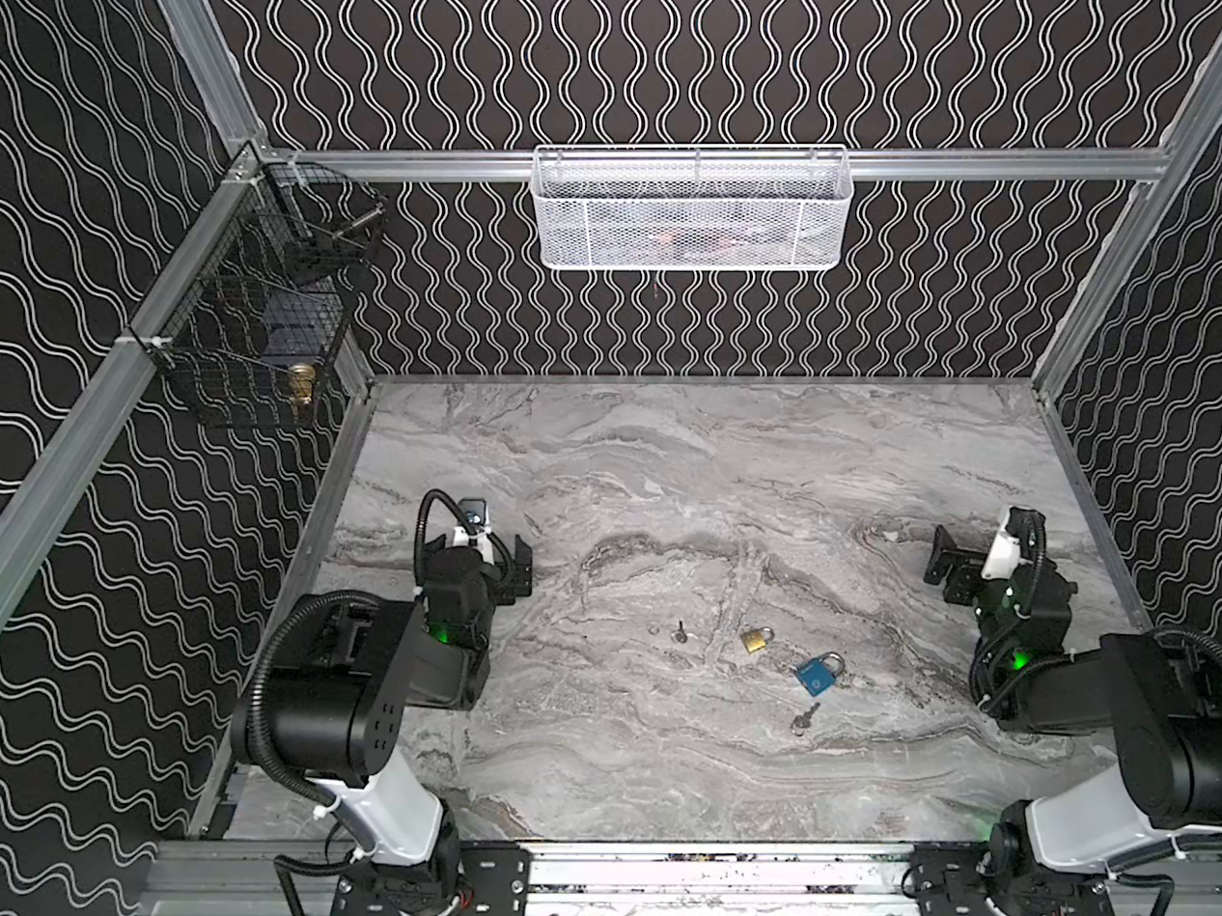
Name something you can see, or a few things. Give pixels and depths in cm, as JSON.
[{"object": "blue padlock", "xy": [820, 675], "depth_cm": 89.9}, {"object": "brass object in basket", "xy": [300, 373], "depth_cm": 82.6}]
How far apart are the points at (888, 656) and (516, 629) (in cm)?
48.2
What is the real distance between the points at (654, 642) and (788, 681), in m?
0.17
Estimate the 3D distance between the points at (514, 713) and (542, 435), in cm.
44.1
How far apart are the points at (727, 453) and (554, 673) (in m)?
0.43
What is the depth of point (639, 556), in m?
1.01
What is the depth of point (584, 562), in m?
1.00
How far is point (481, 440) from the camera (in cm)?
114.6
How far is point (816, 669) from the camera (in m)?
0.90
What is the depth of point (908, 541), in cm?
103.0
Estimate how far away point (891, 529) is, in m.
1.04
